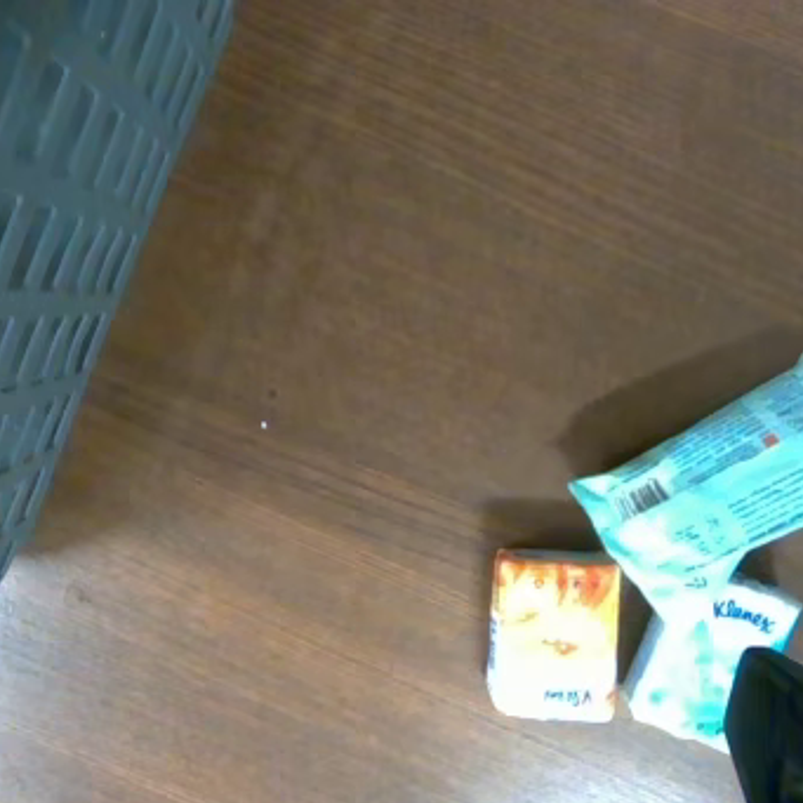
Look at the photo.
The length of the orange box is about 7.8 centimeters.
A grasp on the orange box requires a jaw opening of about 5.6 centimeters.
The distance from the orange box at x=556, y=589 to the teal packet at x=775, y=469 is 10.5 centimeters.
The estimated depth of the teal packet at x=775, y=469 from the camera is 32.0 centimeters.
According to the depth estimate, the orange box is 34.3 centimeters from the camera.
